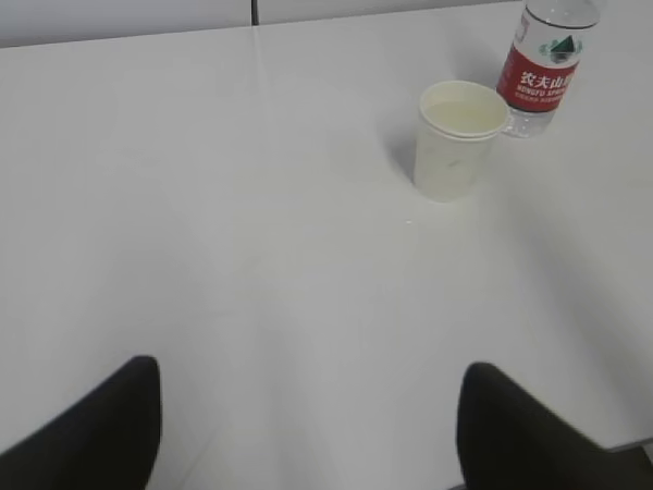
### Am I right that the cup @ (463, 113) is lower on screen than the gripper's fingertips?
No.

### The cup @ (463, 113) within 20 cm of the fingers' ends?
No

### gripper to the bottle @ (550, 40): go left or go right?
To reach the bottle @ (550, 40), the hand has to go right.

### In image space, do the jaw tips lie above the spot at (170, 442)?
Yes.

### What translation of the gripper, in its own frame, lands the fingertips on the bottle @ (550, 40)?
The TCP reaches the bottle @ (550, 40) after a tool-frame translation of 20.5 cm right, 6.9 cm up and 39.4 cm forward.

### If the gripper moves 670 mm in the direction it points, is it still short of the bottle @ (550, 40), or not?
No

